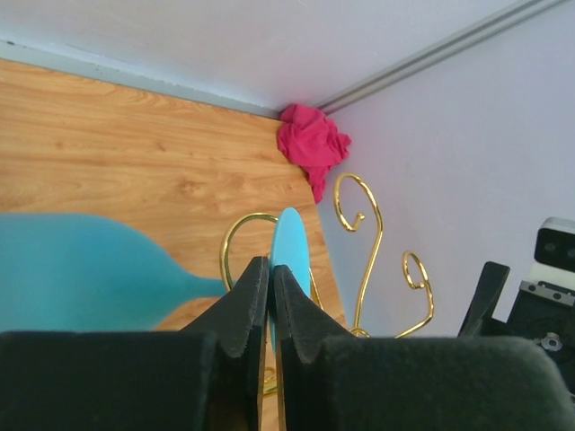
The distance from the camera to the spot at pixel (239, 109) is 75.9 centimeters.
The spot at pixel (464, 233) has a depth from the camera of 77.9 centimeters.
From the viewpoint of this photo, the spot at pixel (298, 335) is 7.8 centimeters away.
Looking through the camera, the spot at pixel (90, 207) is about 45.7 centimeters away.
